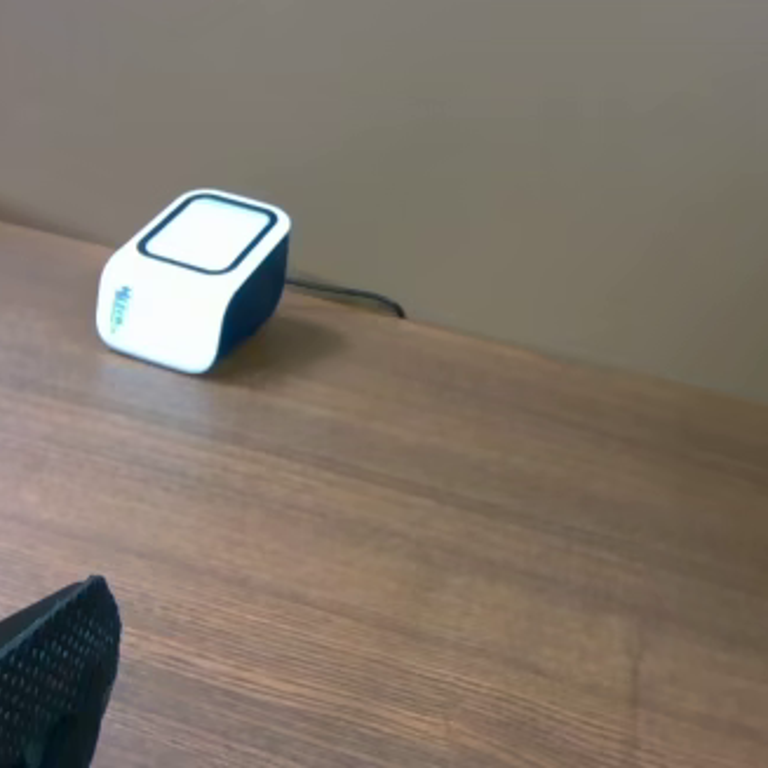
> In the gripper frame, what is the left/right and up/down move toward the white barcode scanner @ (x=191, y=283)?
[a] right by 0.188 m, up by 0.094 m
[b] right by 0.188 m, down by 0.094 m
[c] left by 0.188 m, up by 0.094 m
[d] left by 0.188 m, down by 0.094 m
[d] left by 0.188 m, down by 0.094 m
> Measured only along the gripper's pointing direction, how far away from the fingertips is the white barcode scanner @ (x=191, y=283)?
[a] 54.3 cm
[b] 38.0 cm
[b] 38.0 cm
